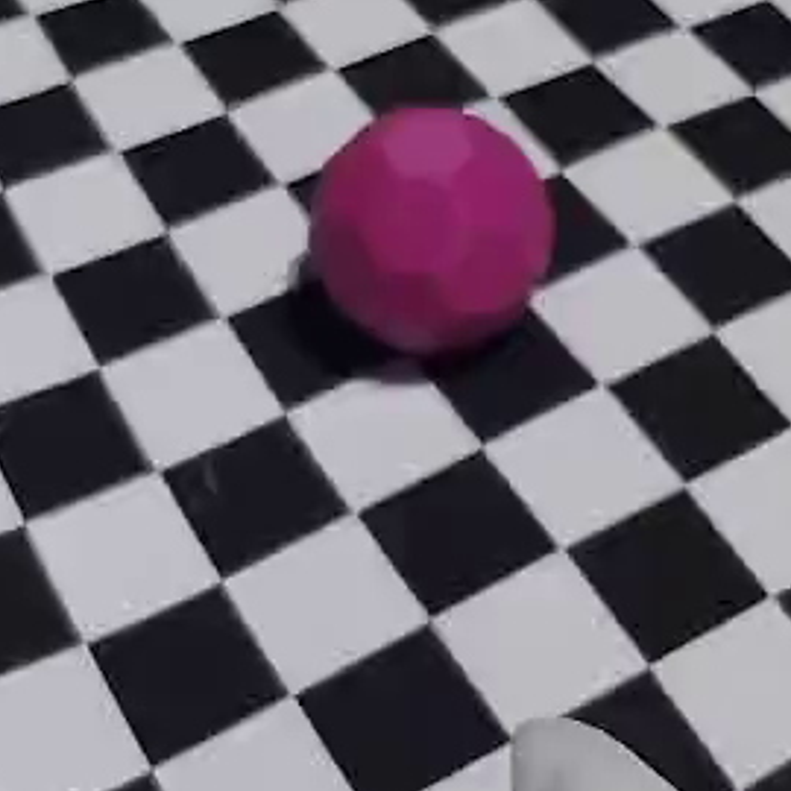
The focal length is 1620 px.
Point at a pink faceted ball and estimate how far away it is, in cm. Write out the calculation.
Pixel: (429, 229)
Endpoints: (332, 164), (530, 296)
Apparent span = sqrt((530 - 332)^2 + (296 - 164)^2) = 238 px
Real span ≈ 3.2 cm
Distance = focal length * real span / apparent span = 1620 * 3.2 / 238 = 21.8 cm
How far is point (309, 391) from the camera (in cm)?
22.8
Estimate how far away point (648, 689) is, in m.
0.199
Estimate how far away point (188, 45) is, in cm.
27.1
